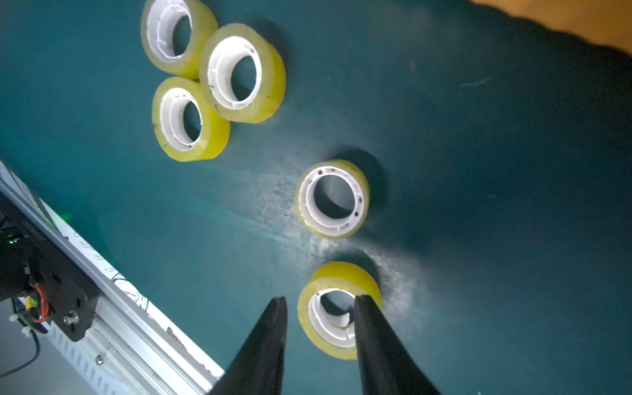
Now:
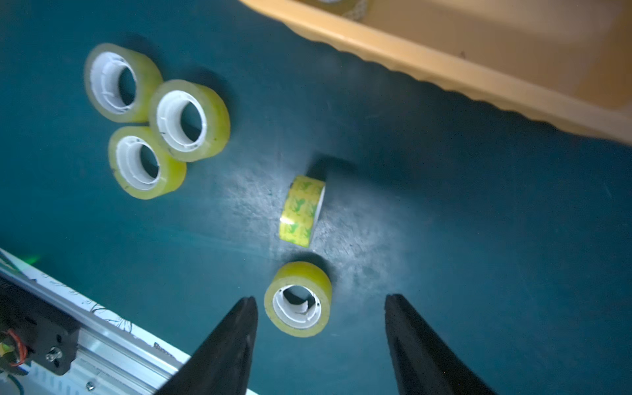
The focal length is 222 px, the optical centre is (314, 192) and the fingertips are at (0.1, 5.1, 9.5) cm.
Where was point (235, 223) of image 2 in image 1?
[274, 203]
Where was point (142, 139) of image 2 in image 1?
[189, 92]
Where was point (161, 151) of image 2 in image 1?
[206, 107]
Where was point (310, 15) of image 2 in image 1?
out of view
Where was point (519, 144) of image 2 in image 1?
out of view
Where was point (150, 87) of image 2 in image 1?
[205, 36]
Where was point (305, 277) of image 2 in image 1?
[352, 282]
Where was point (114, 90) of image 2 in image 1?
[167, 40]
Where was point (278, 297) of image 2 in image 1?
[314, 302]
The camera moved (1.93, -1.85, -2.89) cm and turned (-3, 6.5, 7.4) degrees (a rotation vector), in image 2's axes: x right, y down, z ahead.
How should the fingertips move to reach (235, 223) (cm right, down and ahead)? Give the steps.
Match in image 1: (274, 203)
Lens distortion: small, but non-square pixels can throw off triangulation
Depth ≈ 17.3 cm
Right of the camera = (x - centre x) * depth / focal length = (235 - 314) * 17.3 / 222 = -6.2 cm
Down from the camera = (y - centre y) * depth / focal length = (223 - 192) * 17.3 / 222 = 2.4 cm
From the fingertips = (right, down, depth) - fingertips = (-6.2, 2.4, 17.3) - (0.1, 5.1, 9.5) = (-6.3, -2.7, 7.8) cm
Would the fingertips close on that exact spot? no
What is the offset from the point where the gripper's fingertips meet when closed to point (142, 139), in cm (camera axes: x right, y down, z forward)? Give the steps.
Match in image 1: (189, 92)
Lens distortion: small
Without the rotation = (189, 92) rotated by (3, -6.5, -7.4) degrees = (135, 90)
Parallax in y = 90 - 139 = -49 px
Pixels from centre = 90 - 192 = -102 px
Depth = (focal length * move down - pixels from centre * move ahead) / parallax = (222 * (-1.85) - (-102) * (-2.89)) / (-49) = (-410.7 - 294.78) / (-49) = -705.48 / (-49) = 14.4 cm
Right of the camera ≈ -11.2 cm
Down from the camera ≈ -3.2 cm
From the fingertips = (right, down, depth) - fingertips = (-11.2, -3.2, 14.4) - (0.1, 5.1, 9.5) = (-11.3, -8.3, 4.9) cm
Would the fingertips close on that exact spot? no
